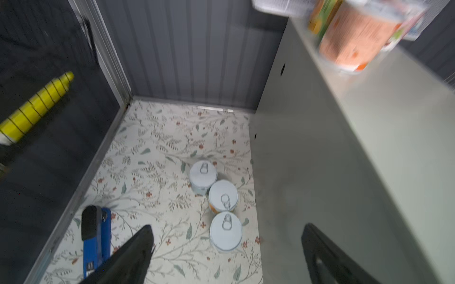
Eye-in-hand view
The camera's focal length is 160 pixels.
I'd like to know the width of the white-lidded can at (202, 172). Give it in m.
0.070 m.
What's the distance from my viewpoint to the white-lidded can at (202, 172) (m)?
0.425 m.
